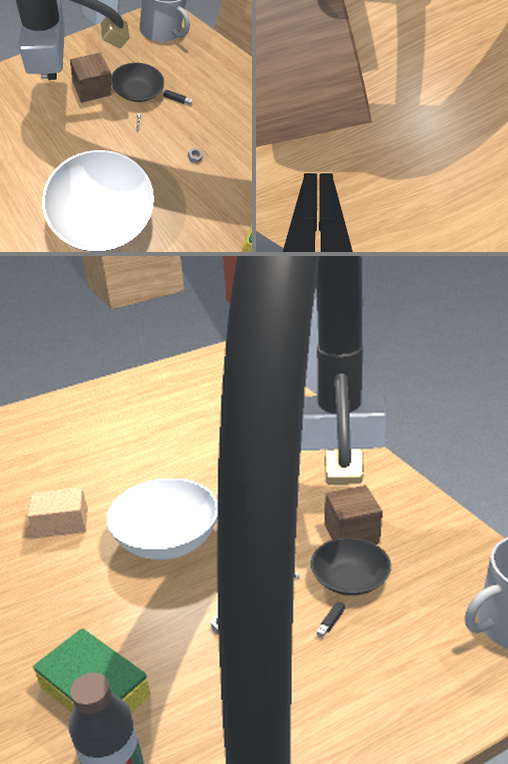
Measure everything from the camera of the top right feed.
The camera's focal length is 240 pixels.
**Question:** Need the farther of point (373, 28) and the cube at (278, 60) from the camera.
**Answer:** point (373, 28)

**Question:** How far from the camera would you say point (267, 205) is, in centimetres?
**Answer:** 18.7

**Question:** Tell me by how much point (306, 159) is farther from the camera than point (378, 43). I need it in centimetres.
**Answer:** 3.9

